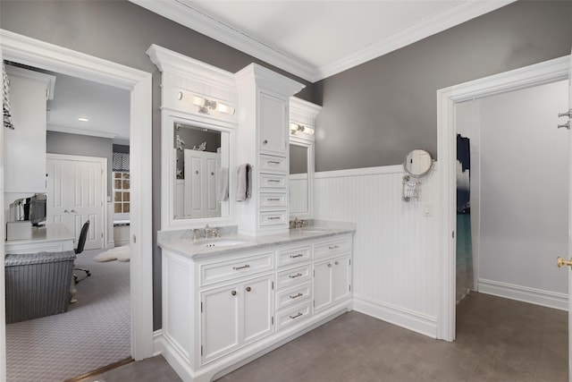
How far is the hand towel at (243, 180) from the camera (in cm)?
262.1
